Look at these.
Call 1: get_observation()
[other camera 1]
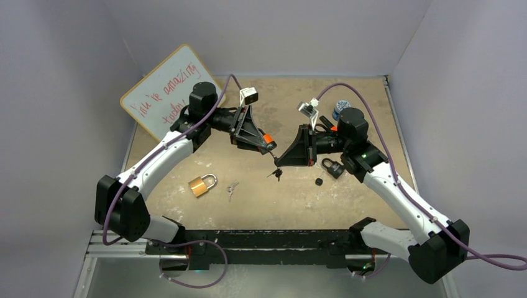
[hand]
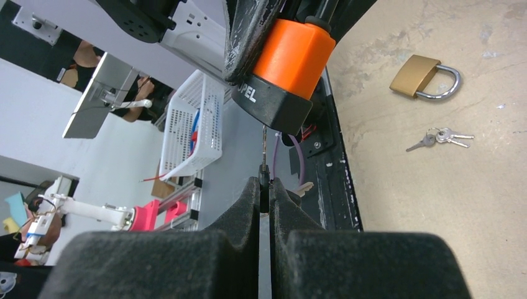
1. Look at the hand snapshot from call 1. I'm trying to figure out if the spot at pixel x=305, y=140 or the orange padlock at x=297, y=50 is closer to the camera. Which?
orange padlock at x=297, y=50
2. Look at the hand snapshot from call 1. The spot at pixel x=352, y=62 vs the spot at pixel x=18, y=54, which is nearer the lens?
spot at pixel x=352, y=62
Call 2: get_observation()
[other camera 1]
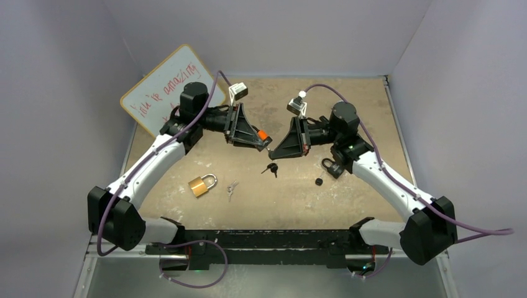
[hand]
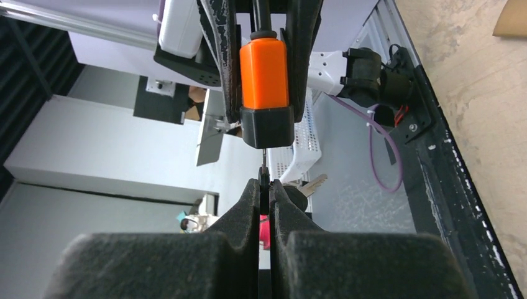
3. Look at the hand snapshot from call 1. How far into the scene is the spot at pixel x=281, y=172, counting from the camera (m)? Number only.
0.609
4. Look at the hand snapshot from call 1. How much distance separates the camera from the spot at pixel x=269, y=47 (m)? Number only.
0.112
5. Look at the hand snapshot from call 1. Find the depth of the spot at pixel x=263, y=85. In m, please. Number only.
0.109
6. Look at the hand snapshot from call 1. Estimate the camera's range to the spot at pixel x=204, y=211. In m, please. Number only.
0.809
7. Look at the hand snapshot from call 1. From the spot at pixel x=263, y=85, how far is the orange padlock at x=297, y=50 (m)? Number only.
0.019
